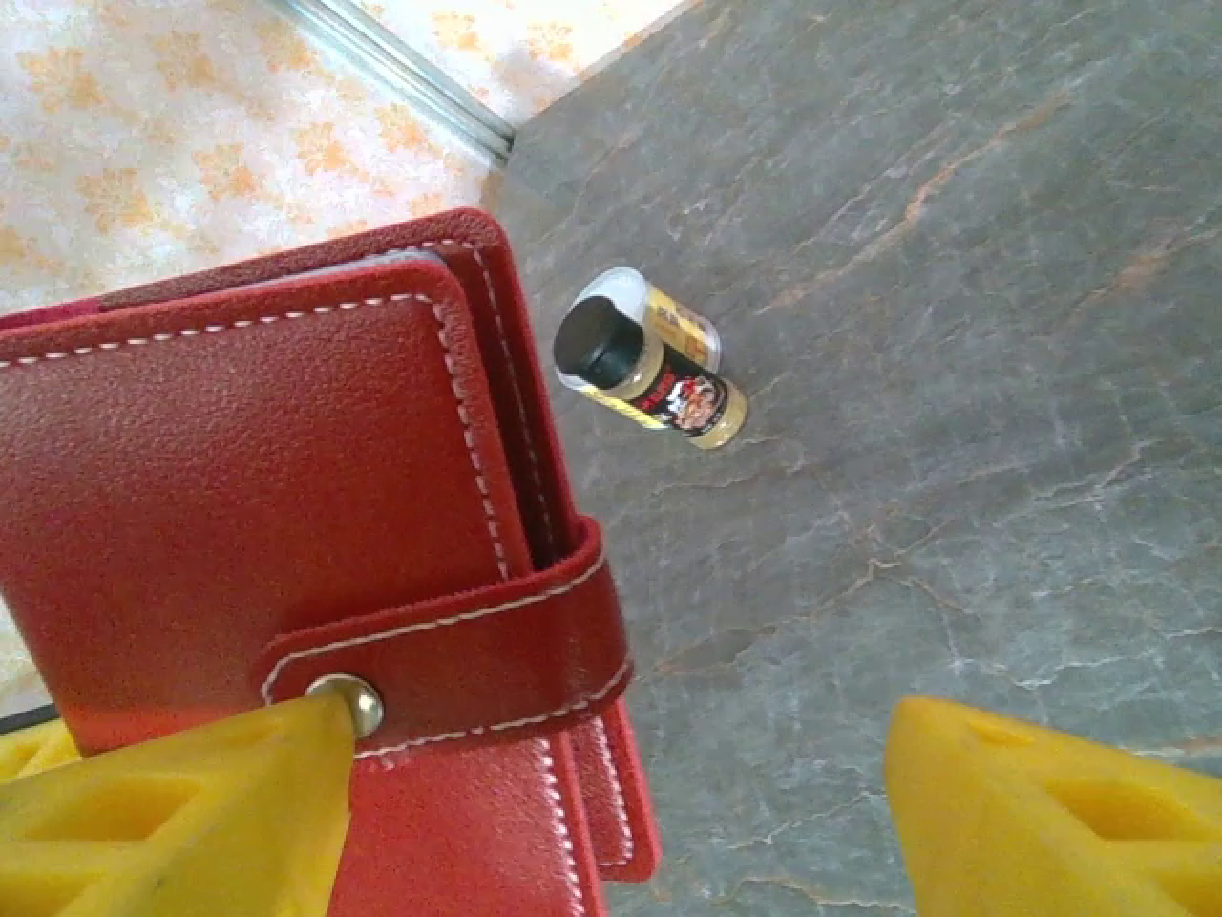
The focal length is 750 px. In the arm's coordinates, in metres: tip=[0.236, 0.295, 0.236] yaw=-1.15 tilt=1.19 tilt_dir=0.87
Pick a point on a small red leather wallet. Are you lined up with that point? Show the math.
Small red leather wallet: at (281, 472)
Where the gripper would land if it went straight down: (621, 733)
Offset right in the picture ≈ -0.014 m
Offset up in the picture ≈ 0.026 m
Picture right, in the arm's axes = (cos(yaw), sin(yaw)) = (cos(-1.15), sin(-1.15)) = (0.408, -0.913)
Picture up, in the arm's axes = (-sin(yaw), cos(yaw)) = (0.913, 0.408)
Move = offset right * picture right + offset up * picture up = -0.014 * (0.408, -0.913) + 0.026 * (0.913, 0.408) = (0.018, 0.023) m
Target = tip + move = (0.236, 0.295) + (0.018, 0.023) = (0.254, 0.318) m
Length of the move = sqrt(0.018^2 + 0.023^2) = 0.029 m
Lined up (within 0.02 m)? 0.029 >= 0.02, so no
